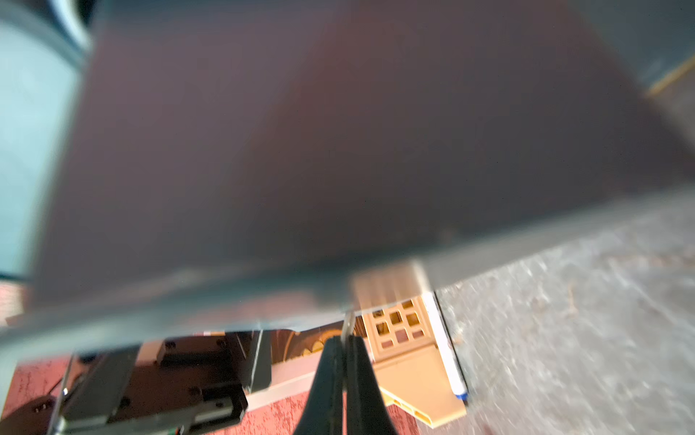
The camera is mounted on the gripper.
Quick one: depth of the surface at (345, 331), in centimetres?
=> ~9.3 cm
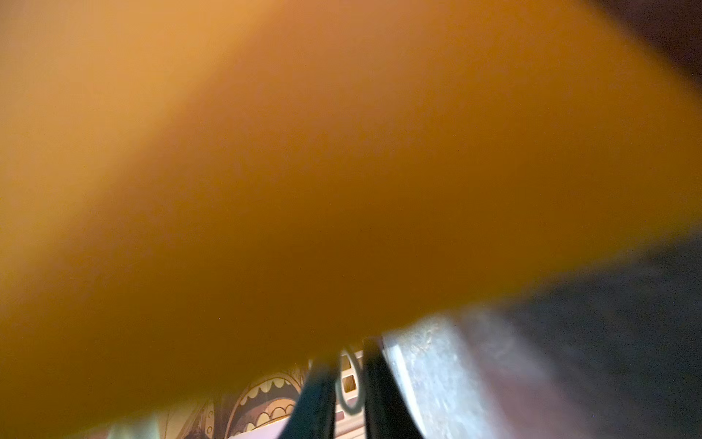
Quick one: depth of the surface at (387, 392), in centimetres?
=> ~6.7 cm
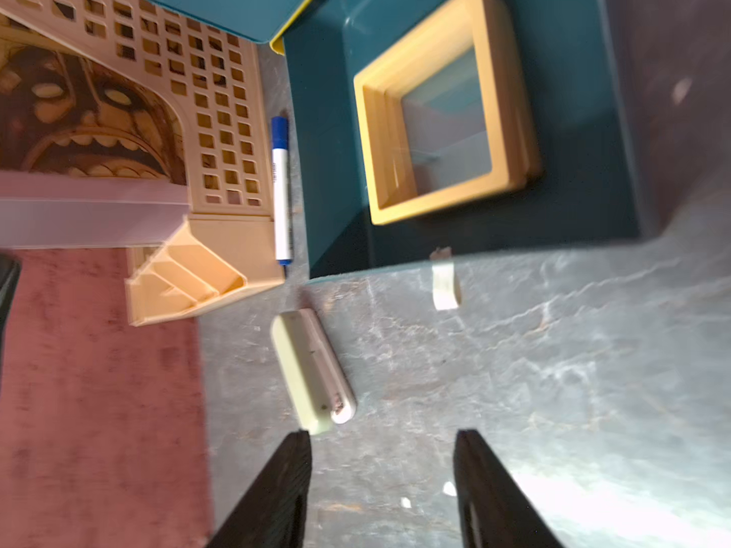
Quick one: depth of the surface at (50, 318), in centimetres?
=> ~53.8 cm
